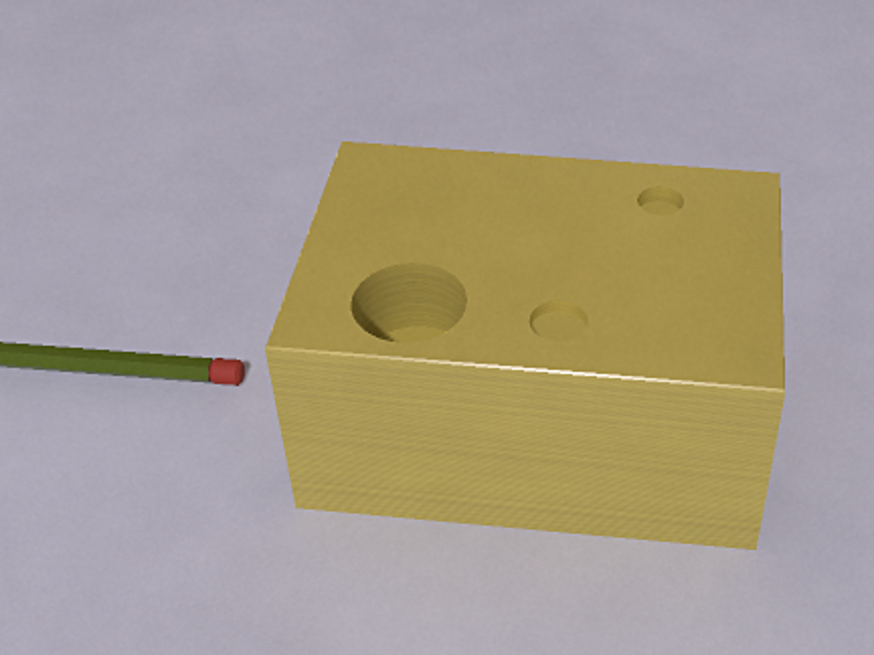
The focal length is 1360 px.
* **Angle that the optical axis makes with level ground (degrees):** 44 degrees
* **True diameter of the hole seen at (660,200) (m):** 0.013 m
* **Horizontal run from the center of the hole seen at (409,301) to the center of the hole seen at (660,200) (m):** 0.077 m
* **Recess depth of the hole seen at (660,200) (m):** 0.005 m
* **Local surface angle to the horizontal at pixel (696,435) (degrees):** 90 degrees
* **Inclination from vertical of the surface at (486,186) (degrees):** 90 degrees
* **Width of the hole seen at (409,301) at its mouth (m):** 0.029 m
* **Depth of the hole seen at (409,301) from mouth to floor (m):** 0.023 m
